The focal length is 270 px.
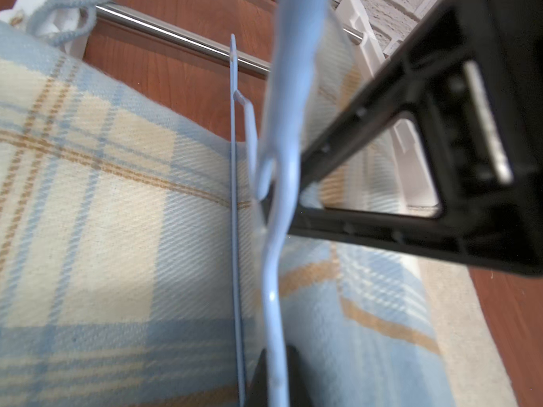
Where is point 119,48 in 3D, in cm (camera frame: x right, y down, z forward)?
(-13.0, -12.5, 23.3)

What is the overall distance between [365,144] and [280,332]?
7.1cm

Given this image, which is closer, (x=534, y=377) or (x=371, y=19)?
(x=534, y=377)

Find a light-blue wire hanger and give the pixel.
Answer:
[271,248]

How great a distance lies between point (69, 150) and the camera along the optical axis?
128 mm

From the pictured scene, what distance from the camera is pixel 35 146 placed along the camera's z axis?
0.12 metres

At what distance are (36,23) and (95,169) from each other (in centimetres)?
10.7

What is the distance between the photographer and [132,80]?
22.5cm

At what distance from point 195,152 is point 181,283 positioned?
0.254 feet

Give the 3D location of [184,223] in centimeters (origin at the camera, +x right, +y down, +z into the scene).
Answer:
(-4.8, 1.1, 15.0)

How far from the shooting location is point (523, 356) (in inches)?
11.70

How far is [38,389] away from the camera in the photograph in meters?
0.10

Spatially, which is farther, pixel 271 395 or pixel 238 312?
pixel 238 312

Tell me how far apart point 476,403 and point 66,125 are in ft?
1.14

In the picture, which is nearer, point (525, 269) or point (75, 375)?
point (525, 269)

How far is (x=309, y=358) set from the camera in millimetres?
87

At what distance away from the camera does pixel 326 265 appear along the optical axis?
0.343 feet

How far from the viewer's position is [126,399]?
4.18 inches
